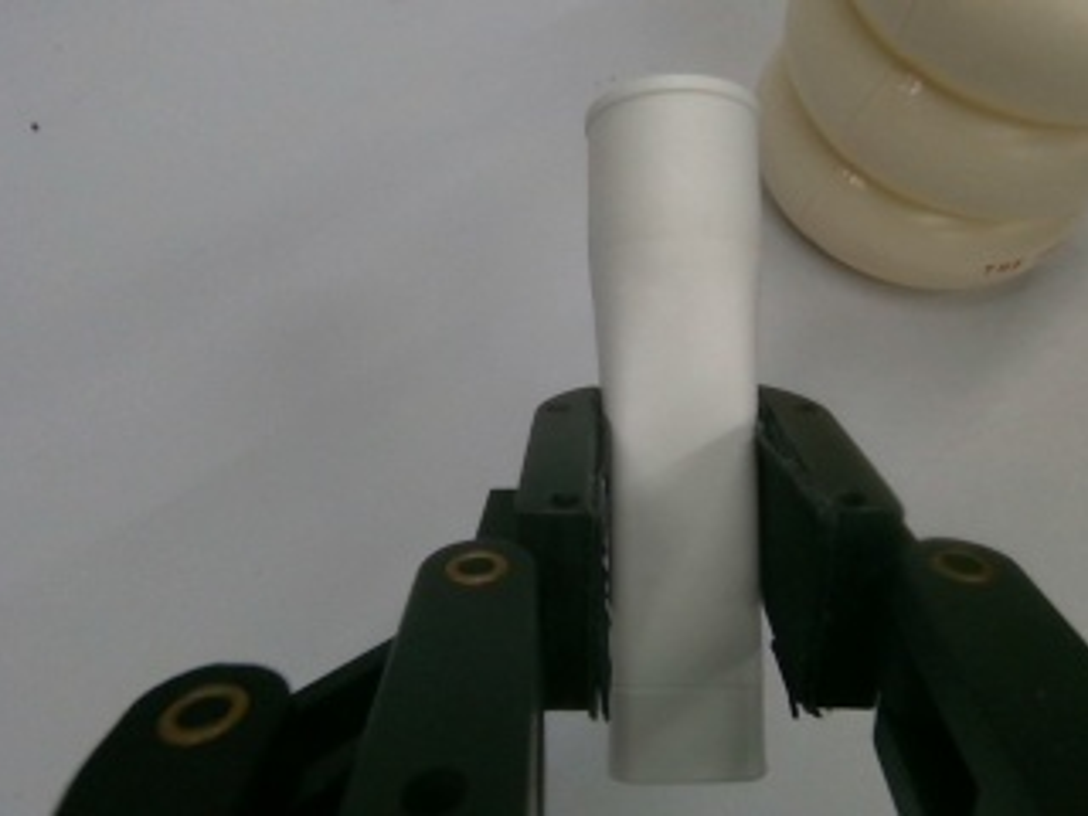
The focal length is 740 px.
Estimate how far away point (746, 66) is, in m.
0.255
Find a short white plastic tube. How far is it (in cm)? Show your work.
Location: (671, 127)
Edge pixels: (614, 428), (754, 428)
Size in pixels = 754 - 614 = 140 px
Actual size ≈ 1.5 cm
Distance = focal length · actual size / size in pixels = 740 · 1.5 / 140 = 7.9 cm
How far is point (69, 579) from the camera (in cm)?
16.6
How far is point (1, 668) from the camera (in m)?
0.158
